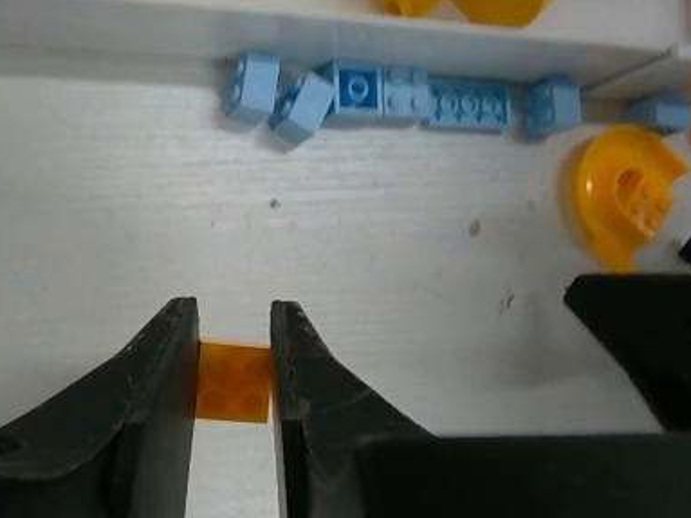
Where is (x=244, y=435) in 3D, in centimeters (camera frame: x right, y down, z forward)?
(-3.0, 5.1, 20.4)

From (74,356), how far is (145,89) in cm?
7.8

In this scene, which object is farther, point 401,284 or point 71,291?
point 401,284

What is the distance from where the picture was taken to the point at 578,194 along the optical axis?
25.0cm

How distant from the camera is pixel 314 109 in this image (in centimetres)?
20.3

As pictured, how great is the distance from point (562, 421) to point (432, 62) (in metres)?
0.128

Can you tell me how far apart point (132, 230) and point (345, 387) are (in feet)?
0.386

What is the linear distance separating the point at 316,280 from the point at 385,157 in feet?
0.151

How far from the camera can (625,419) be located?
0.259 meters

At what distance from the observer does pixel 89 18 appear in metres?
0.169

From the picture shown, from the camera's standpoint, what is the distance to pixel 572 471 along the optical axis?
0.113 feet

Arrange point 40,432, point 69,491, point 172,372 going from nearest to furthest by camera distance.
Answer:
point 69,491
point 40,432
point 172,372

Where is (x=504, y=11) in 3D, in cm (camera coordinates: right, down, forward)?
(4.9, -7.7, 22.4)

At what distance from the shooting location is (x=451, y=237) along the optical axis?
236 mm

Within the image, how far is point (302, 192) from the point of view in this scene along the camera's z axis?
21.6cm

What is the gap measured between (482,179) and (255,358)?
0.433 ft

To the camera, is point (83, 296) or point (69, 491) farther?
point (83, 296)

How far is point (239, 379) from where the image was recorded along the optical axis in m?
0.135

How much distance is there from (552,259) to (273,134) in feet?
0.352

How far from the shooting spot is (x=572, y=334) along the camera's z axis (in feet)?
0.828

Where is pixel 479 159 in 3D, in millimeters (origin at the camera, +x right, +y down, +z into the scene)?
(44, -33, 242)

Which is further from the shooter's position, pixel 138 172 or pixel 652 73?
pixel 652 73

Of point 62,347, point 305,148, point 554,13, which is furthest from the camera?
point 554,13
